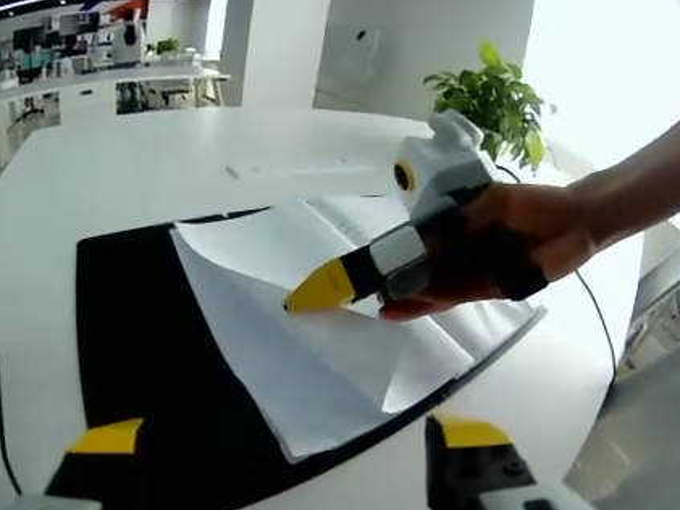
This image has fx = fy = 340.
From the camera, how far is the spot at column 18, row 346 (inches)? 7.0
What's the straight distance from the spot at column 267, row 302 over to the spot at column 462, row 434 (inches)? 9.0
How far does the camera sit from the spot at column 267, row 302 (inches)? 11.6
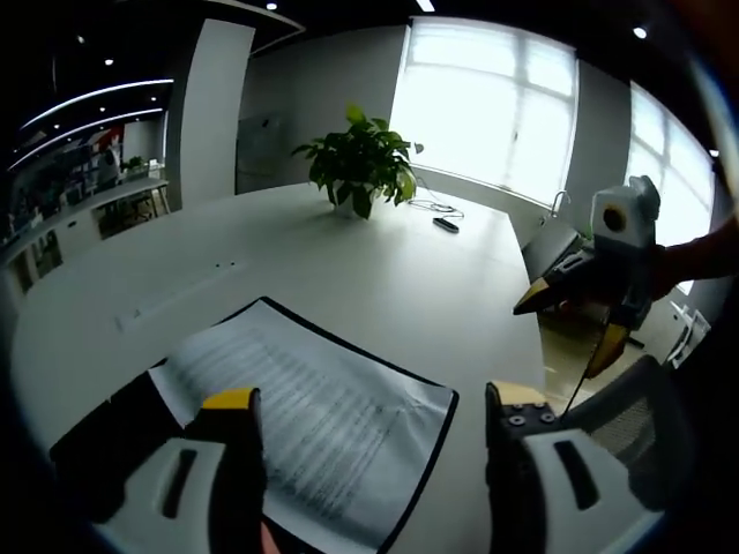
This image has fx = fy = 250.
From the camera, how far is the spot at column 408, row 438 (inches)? 7.5
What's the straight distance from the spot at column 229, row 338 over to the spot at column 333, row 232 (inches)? 17.4
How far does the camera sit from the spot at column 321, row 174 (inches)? 28.7
